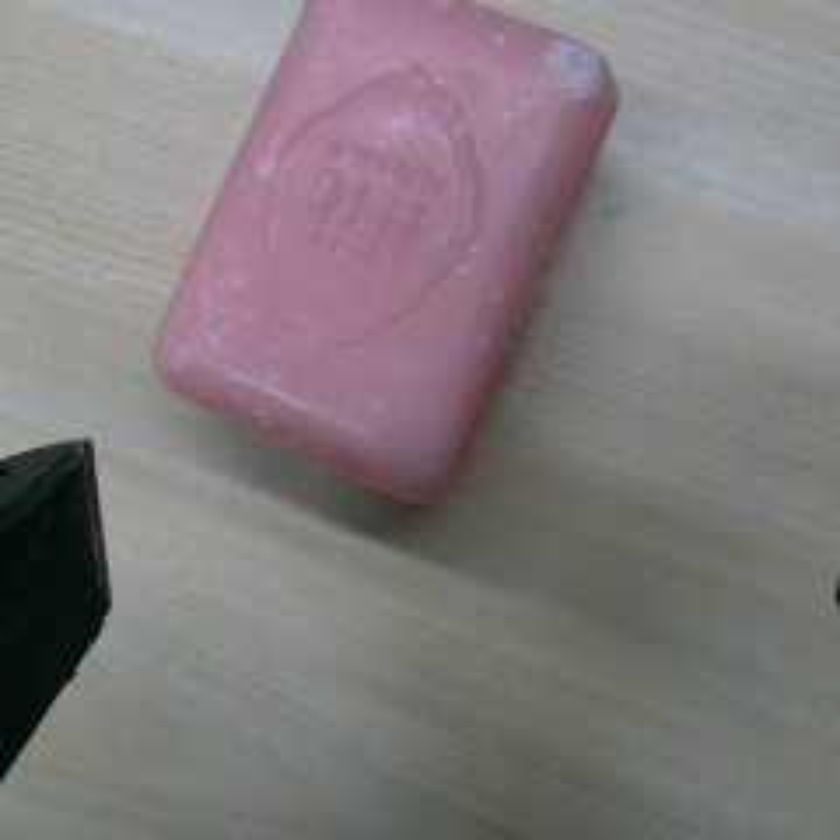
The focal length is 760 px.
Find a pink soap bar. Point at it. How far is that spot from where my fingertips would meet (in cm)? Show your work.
Where the fingertips would meet: pixel (464, 463), depth ~ 11.2 cm
Pink soap bar: pixel (358, 288), depth ~ 11.5 cm
Ahead = object depth - fingertip depth = 11.5 - 11.2 = 0.3 cm
Right of the fingertips ~ -1.6 cm
Down from the fingertips ~ -2.6 cm
Straight-line distance = sqrt(ahead**2 + right**2 + down**2) = sqrt(0.3**2 + (-1.6)**2 + (-2.6)**2) = 3.1 cm
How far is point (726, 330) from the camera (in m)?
0.14
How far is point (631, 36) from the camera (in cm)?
14.2
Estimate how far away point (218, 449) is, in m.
0.15
